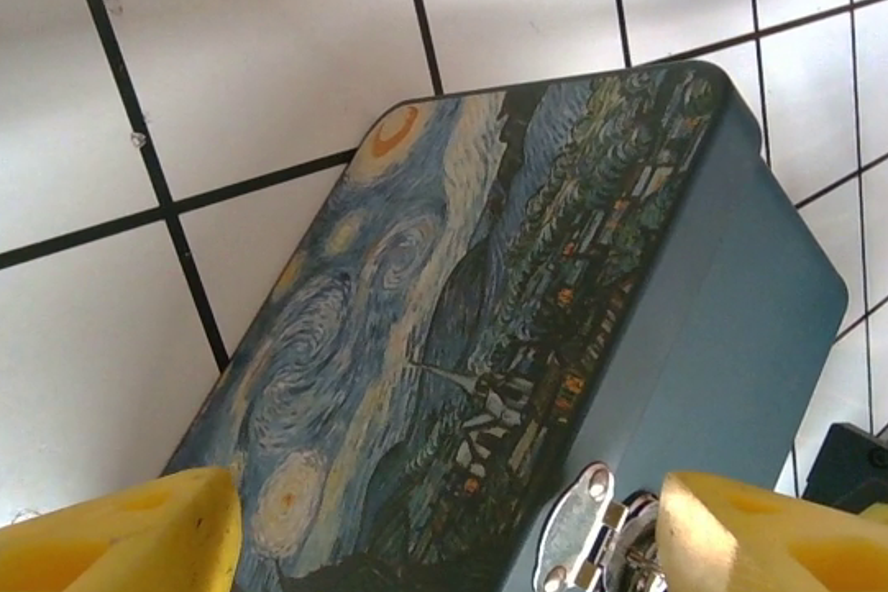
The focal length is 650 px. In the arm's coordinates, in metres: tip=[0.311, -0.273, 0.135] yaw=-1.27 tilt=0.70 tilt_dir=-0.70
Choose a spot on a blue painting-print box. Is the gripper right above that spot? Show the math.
Blue painting-print box: at (549, 277)
Where the gripper would land: (207, 344)
Error right in the picture ≈ 0.033 m
Error up in the picture ≈ 0.029 m
Picture right, in the arm's axes = (cos(yaw), sin(yaw)) = (cos(-1.27), sin(-1.27)) = (0.296, -0.955)
Picture up, in the arm's axes = (-sin(yaw), cos(yaw)) = (0.955, 0.296)
Move = error right * picture right + error up * picture up = 0.033 * (0.296, -0.955) + 0.029 * (0.955, 0.296) = (0.037, -0.023) m
New position = tip + move = (0.311, -0.273) + (0.037, -0.023) = (0.348, -0.296) m
Length of the move = sqrt(0.037^2 + (-0.023)^2) = 0.044 m
Lined up (within 0.02 m)? 0.044 >= 0.02, so no
